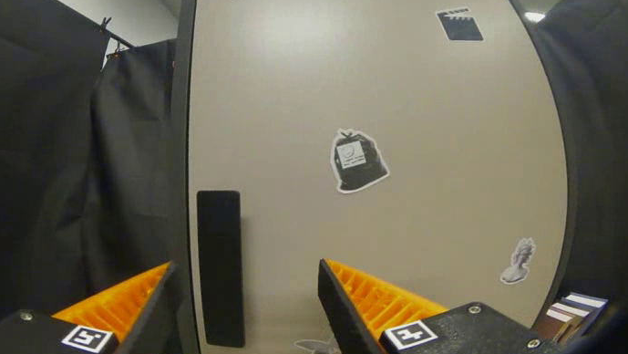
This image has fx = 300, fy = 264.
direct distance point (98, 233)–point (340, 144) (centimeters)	86.8
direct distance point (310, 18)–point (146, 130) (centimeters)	86.5
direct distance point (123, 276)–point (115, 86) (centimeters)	78.7
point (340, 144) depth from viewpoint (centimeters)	22.6
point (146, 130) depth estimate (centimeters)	87.6
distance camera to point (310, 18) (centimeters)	23.3
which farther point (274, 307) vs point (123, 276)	point (123, 276)
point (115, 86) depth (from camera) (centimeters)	85.9
